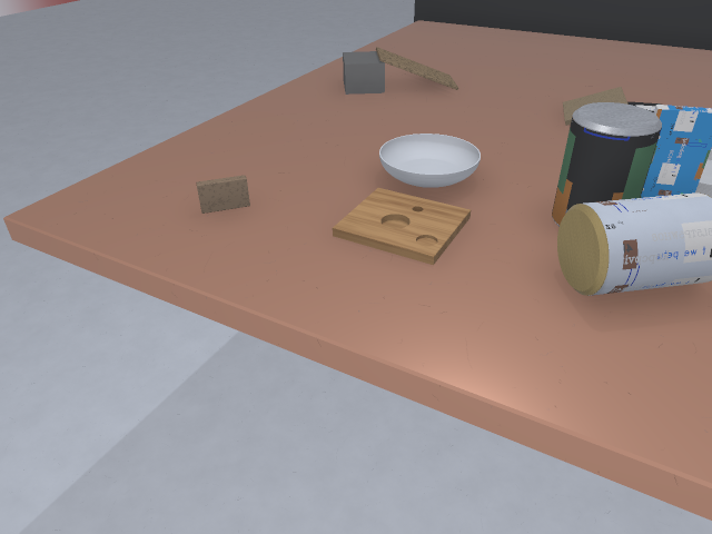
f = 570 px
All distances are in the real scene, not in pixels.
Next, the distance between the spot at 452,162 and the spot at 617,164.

0.212 m

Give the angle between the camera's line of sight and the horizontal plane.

35°

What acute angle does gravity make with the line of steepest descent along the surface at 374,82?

0°

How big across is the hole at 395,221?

0.029 m

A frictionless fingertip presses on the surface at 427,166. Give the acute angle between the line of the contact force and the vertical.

0°

